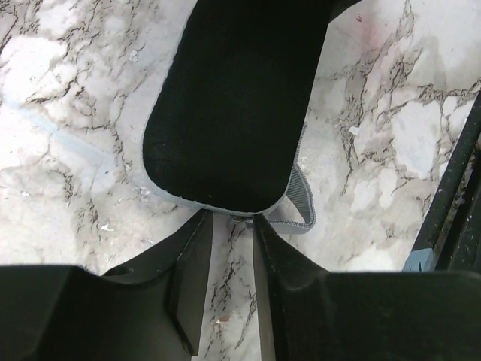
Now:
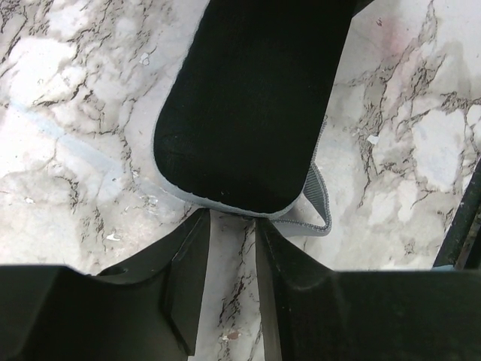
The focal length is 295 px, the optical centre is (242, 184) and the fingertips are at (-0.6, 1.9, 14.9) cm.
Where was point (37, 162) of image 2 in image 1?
[31, 157]
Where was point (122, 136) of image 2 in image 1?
[113, 131]
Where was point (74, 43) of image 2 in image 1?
[64, 41]
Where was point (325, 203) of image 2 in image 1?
[309, 201]
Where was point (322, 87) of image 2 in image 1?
[301, 92]
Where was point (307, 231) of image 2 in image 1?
[293, 228]
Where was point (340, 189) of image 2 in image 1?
[324, 177]
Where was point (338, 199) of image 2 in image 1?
[322, 188]
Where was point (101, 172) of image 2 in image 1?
[95, 166]
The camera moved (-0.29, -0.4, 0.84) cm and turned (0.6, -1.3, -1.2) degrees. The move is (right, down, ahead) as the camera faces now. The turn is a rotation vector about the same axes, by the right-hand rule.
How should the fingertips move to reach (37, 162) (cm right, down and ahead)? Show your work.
Same point in image 1: (31, 157)
Lens distortion: small
Corrected for the turn = (31, 157) rotated by (-0.6, 1.3, 1.2) degrees = (42, 156)
Disparity in y = 156 - 162 = -6 px, too small to triangulate
Depth by eye: about 15.4 cm
Right of the camera: about -10.9 cm
Down from the camera: about -1.1 cm
Offset = (right, down, depth) - fingertips = (-10.9, -1.1, 15.4) - (-0.6, 1.9, 14.9) = (-10.3, -3.0, 0.5) cm
Would the fingertips close on that exact spot? no
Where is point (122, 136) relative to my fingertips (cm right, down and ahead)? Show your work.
Same point in image 1: (113, 131)
Lens distortion: small
Corrected for the turn = (113, 131) rotated by (-0.6, 1.3, 1.2) degrees = (122, 132)
Disparity in y = 132 - 136 = -4 px, too small to triangulate
Depth by eye: about 16.2 cm
Right of the camera = (x - centre x) * depth / focal length = (122 - 242) * 16.2 / 295 = -6.6 cm
Down from the camera = (y - centre y) * depth / focal length = (136 - 184) * 16.2 / 295 = -2.6 cm
Offset = (right, down, depth) - fingertips = (-6.6, -2.6, 16.2) - (-0.6, 1.9, 14.9) = (-6.0, -4.5, 1.3) cm
Would the fingertips close on that exact spot? no
